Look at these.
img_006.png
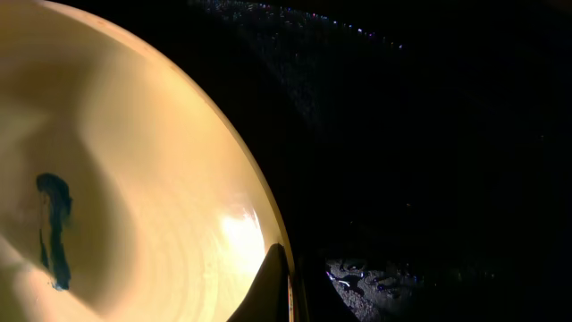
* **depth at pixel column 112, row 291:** 12.6 centimetres
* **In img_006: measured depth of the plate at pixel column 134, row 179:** 11.6 centimetres
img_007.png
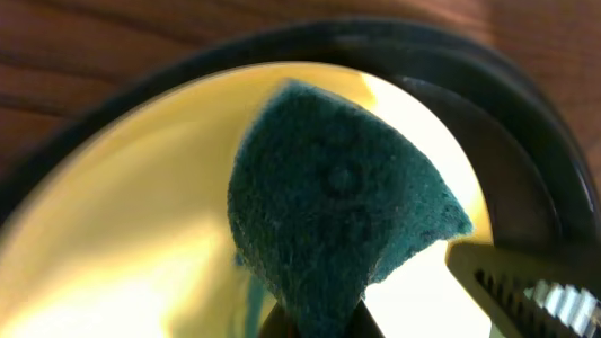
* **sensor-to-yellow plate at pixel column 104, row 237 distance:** 10.3 centimetres
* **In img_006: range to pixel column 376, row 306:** 10.2 centimetres
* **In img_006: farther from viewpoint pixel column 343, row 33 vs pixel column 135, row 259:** pixel column 135, row 259
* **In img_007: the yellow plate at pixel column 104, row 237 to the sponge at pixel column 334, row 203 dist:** 6.9 centimetres
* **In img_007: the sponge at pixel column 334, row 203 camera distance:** 7.4 centimetres
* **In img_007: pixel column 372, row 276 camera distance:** 7.5 centimetres
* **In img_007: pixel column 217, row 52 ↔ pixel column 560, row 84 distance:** 19.5 centimetres
